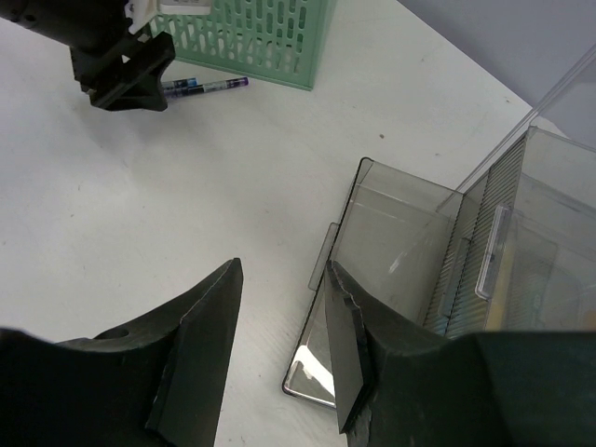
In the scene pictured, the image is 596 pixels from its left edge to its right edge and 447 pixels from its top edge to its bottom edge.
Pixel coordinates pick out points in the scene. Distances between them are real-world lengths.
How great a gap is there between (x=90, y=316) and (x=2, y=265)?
0.340 feet

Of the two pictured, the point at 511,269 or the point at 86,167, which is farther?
the point at 86,167

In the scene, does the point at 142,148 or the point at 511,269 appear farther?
the point at 142,148

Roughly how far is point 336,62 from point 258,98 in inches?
5.12

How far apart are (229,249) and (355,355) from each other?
317 millimetres

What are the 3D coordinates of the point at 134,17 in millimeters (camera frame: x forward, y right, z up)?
(286, -130, 168)

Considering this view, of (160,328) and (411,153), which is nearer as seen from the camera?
(160,328)

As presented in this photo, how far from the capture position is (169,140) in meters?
0.428

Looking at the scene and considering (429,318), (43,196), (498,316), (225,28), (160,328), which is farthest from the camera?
(225,28)

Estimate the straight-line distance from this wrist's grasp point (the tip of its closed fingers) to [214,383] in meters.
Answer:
0.056

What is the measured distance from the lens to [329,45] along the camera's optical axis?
1.710 ft

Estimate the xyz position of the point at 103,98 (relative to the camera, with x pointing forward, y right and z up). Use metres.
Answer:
(0.328, -0.176, 0.119)

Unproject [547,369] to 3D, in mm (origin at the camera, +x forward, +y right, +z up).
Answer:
(32, 22, -12)

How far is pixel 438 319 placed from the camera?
0.300 m

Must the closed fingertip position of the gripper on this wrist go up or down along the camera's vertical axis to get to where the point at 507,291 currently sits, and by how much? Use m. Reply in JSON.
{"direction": "down", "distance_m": 0.023}

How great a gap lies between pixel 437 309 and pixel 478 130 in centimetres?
28.3

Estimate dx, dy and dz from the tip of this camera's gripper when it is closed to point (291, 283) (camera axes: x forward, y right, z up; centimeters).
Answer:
(22.2, 0.0, -3.9)

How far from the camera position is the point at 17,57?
45.7 cm

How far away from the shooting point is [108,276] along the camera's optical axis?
0.356m

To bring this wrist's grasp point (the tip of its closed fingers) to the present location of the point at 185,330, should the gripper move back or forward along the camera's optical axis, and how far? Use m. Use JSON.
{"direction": "back", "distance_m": 0.071}

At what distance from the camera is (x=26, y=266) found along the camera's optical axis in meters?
0.351

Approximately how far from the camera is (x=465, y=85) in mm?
515

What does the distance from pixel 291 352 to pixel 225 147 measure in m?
0.243

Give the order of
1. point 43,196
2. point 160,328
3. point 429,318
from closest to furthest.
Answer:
point 160,328 < point 429,318 < point 43,196

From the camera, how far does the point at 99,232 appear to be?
373 mm

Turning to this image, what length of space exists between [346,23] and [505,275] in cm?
46.4

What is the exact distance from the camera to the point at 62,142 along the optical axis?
41.2 cm
